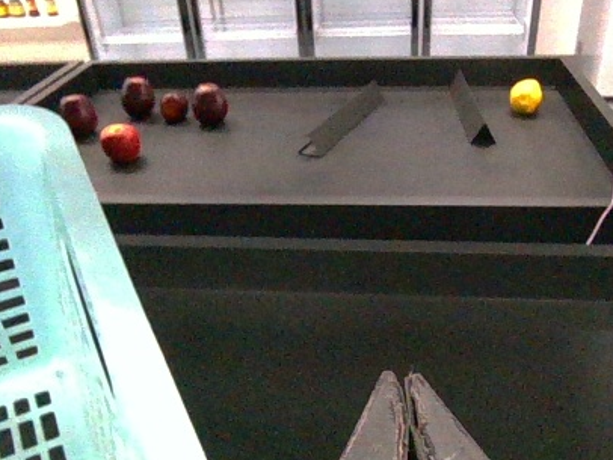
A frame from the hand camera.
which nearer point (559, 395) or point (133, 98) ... Point (559, 395)
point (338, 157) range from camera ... 112.3 cm
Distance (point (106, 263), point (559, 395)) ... 52.8 cm
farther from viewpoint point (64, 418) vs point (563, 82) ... Point (563, 82)
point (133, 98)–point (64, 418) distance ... 104.0 cm
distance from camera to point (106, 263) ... 25.5 cm
